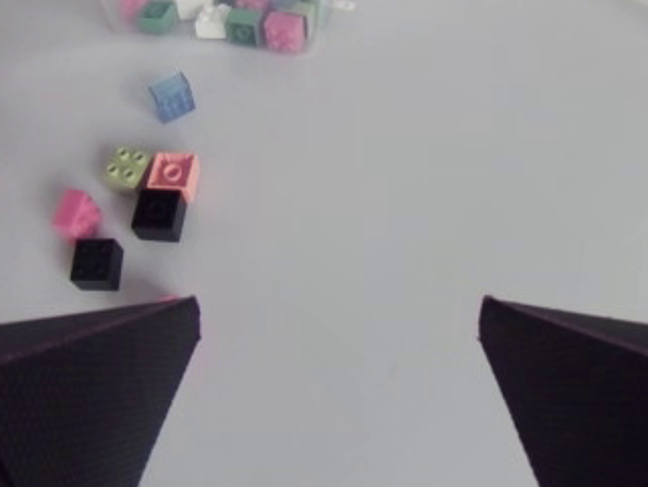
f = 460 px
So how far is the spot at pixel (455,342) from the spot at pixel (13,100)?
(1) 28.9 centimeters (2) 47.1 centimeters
(2) 47.1 centimeters
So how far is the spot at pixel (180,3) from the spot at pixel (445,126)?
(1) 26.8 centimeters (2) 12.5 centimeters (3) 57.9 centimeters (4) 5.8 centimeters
(1) 26.8 centimeters
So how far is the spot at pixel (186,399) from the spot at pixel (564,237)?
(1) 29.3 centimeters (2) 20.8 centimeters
(1) 29.3 centimeters
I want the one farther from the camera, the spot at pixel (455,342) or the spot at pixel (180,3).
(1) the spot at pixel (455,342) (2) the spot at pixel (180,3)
(2) the spot at pixel (180,3)
